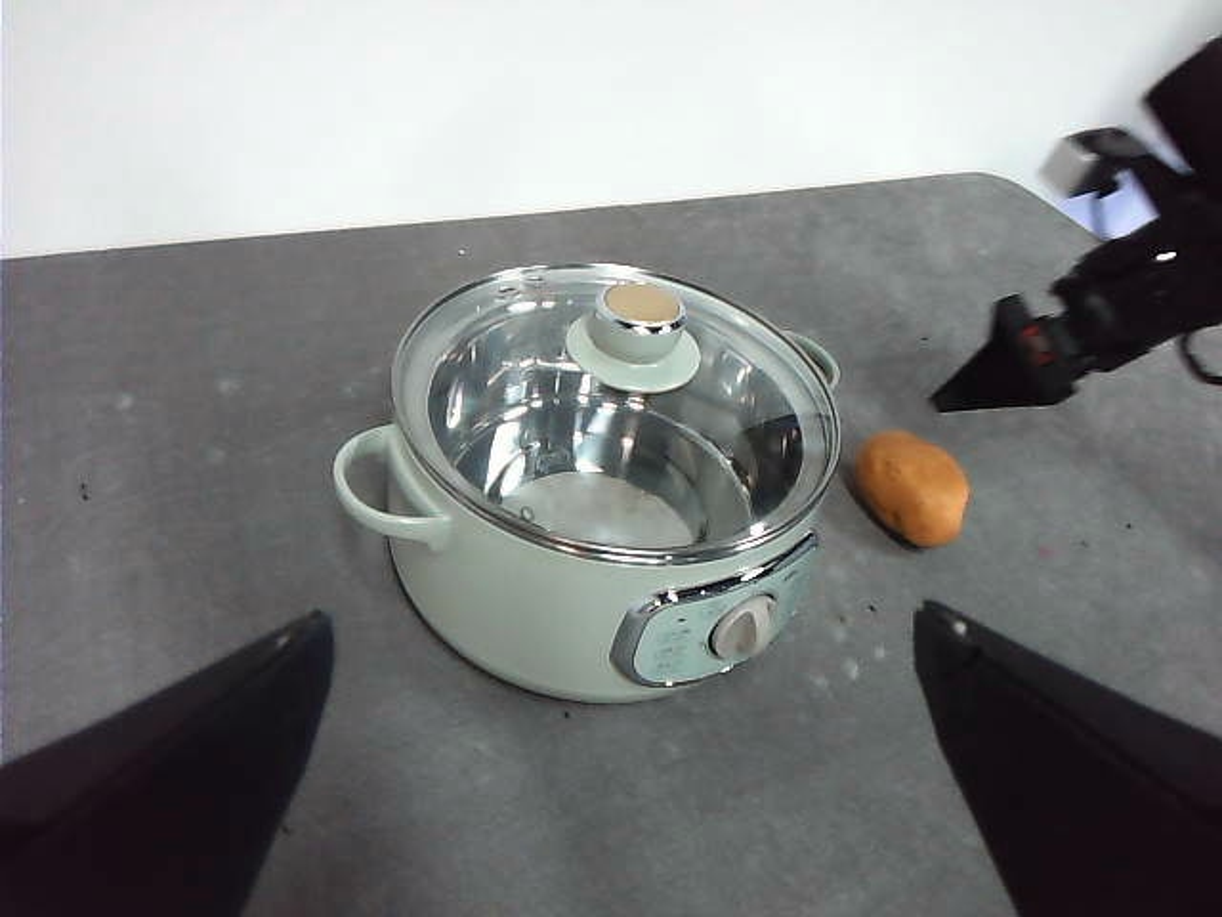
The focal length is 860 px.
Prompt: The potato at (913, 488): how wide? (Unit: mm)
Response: 83 millimetres

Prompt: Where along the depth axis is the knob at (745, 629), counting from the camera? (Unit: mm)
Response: 423 millimetres

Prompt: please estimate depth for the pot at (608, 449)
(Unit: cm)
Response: 59.0 centimetres

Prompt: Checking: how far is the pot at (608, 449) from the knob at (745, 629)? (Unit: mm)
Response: 202 millimetres

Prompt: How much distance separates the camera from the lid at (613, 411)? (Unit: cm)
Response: 57.0 centimetres

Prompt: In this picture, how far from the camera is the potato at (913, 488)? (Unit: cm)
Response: 58.9 centimetres

